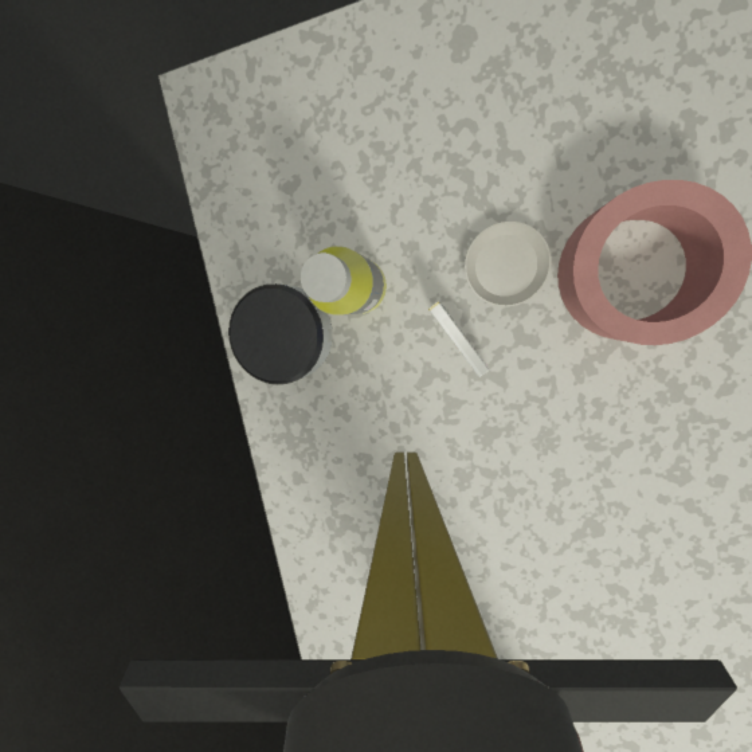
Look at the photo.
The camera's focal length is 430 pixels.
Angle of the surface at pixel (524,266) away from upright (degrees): 90°
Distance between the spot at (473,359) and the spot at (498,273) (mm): 78 mm
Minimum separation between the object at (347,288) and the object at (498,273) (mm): 66 mm
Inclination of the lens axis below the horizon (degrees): 76°
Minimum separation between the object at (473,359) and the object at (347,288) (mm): 41 mm
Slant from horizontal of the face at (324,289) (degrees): 0°
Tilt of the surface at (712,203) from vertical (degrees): 90°
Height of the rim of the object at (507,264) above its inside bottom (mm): 8 mm
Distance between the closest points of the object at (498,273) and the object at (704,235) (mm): 8 mm
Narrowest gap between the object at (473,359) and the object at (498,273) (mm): 26 mm
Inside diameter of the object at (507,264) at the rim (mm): 63 mm
